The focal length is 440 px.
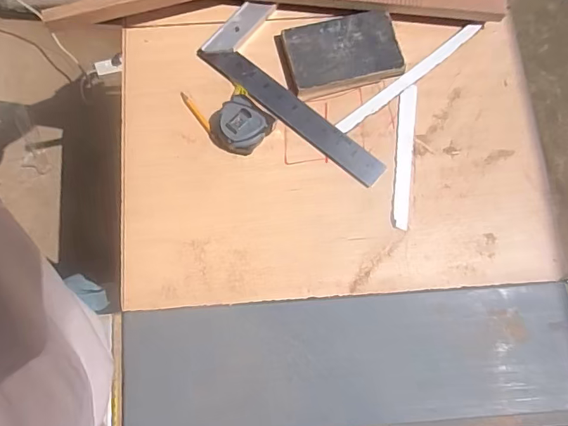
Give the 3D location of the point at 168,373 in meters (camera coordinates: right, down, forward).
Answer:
(-0.141, 0.196, 0.524)

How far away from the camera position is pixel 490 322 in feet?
1.79

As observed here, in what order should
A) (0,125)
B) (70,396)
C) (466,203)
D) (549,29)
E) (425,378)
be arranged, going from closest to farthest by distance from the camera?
(70,396), (425,378), (466,203), (0,125), (549,29)

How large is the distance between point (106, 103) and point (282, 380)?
50.27 inches

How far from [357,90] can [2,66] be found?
1360 mm

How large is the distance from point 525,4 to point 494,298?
1556 mm

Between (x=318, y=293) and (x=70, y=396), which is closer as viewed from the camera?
(x=70, y=396)

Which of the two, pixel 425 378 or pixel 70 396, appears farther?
pixel 425 378

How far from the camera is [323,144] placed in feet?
1.93

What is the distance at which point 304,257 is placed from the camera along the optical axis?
559 millimetres

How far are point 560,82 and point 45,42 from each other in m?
1.84

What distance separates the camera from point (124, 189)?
572 mm

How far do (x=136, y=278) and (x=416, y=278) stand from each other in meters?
0.35

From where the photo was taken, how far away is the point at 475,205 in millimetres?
583

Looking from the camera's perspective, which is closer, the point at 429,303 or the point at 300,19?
the point at 429,303

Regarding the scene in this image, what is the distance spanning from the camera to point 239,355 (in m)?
0.53

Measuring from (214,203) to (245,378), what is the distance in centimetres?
22.2

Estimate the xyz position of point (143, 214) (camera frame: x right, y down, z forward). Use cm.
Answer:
(-18.5, 0.2, 56.5)

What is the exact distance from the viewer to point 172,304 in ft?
1.75

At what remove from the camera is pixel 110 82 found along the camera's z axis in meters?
1.49

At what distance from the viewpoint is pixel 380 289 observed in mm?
550

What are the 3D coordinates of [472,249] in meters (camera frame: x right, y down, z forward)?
(0.241, 0.047, 0.569)

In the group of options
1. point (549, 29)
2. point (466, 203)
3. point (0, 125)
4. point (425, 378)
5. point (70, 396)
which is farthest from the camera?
point (549, 29)
